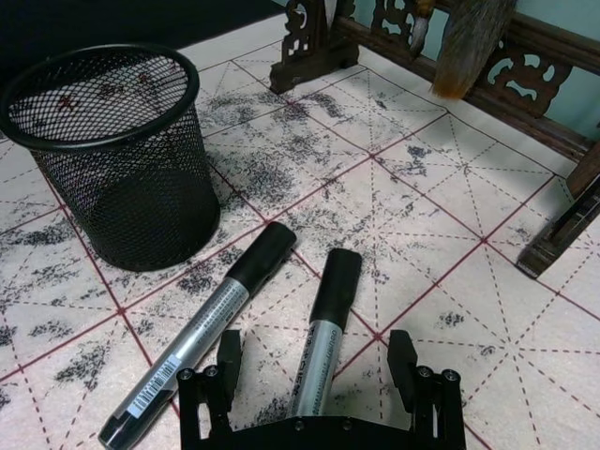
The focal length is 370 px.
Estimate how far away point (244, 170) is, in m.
0.274
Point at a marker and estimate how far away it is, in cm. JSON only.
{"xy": [141, 408], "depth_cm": 15.9}
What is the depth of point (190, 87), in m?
0.171
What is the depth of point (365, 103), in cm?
33.4
